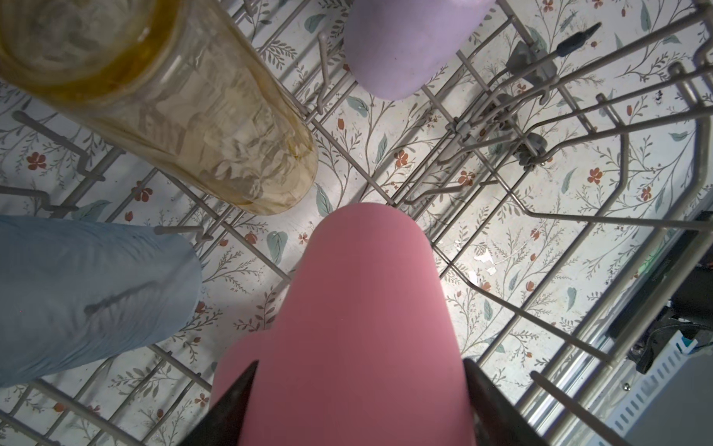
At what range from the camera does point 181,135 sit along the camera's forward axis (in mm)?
93

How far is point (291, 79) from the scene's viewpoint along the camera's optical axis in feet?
0.811

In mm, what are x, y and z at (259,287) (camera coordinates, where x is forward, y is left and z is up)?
(255, 95, -59)

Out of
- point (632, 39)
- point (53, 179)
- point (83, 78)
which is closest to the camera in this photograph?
point (83, 78)

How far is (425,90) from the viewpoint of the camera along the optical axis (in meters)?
0.216

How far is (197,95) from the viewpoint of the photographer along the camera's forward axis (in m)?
0.088

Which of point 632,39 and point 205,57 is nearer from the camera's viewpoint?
point 205,57

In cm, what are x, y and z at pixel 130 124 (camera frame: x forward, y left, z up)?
(8.2, 7.1, 2.9)

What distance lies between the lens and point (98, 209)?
0.758 ft

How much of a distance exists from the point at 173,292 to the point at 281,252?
0.096 meters

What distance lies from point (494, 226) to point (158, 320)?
31.1 centimetres

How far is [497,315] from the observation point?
11.63 inches

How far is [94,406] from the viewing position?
9.49 inches

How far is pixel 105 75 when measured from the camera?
0.074 metres

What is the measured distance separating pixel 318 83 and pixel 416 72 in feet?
0.375

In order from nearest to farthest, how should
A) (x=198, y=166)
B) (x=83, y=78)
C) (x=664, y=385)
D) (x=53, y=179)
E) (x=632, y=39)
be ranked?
(x=83, y=78), (x=198, y=166), (x=53, y=179), (x=632, y=39), (x=664, y=385)

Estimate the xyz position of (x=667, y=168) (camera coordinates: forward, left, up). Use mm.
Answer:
(315, -385, 64)

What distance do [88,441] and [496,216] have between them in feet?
1.483

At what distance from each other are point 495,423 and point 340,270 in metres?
0.060

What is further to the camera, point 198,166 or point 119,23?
point 198,166

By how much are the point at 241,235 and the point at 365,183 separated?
0.423 ft

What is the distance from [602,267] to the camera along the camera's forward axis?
1.023ft

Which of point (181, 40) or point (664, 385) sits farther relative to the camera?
point (664, 385)
